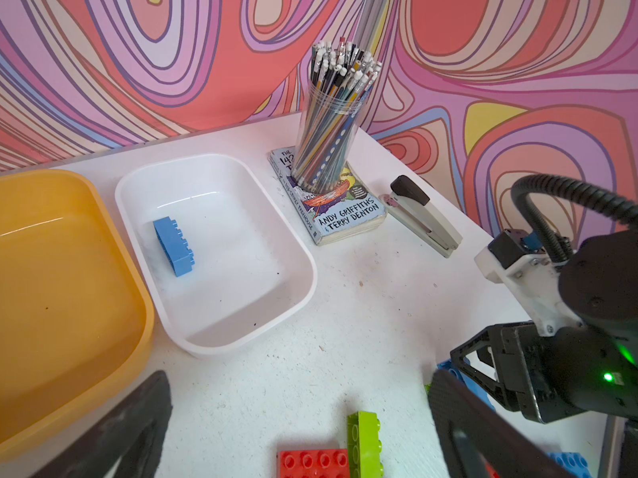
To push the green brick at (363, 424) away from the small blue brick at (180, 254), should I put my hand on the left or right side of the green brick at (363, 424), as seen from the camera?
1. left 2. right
1
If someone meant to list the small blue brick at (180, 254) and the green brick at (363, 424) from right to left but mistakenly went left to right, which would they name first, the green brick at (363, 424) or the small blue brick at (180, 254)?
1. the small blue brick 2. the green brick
1
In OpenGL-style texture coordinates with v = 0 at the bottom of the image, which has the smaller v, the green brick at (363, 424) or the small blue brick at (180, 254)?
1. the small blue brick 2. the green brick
2
